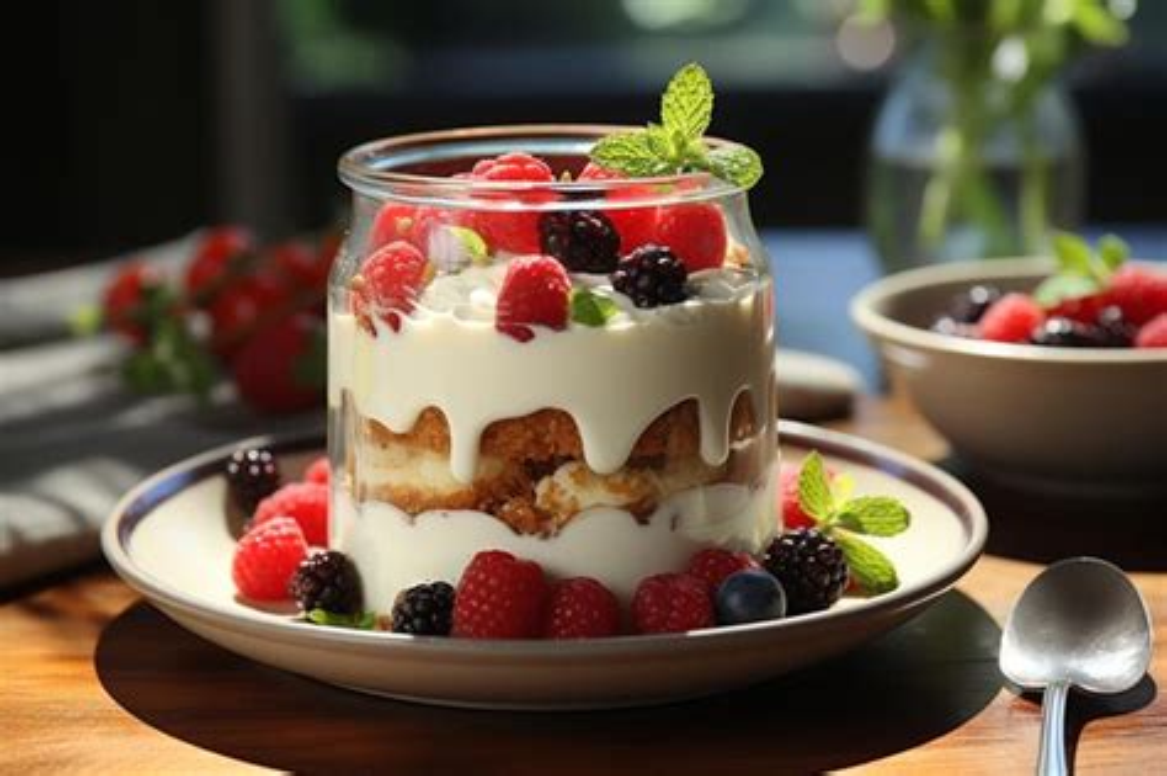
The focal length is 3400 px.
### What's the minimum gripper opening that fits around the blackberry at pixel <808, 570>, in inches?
0.7 inches.

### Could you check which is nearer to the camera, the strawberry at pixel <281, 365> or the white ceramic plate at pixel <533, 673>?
The white ceramic plate.

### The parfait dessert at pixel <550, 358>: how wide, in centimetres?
9.9 centimetres.

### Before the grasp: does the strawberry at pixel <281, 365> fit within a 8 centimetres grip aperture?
Yes.

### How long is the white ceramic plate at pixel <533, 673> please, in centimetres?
17.6 centimetres.

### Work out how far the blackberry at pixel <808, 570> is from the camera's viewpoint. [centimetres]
76.0 centimetres.

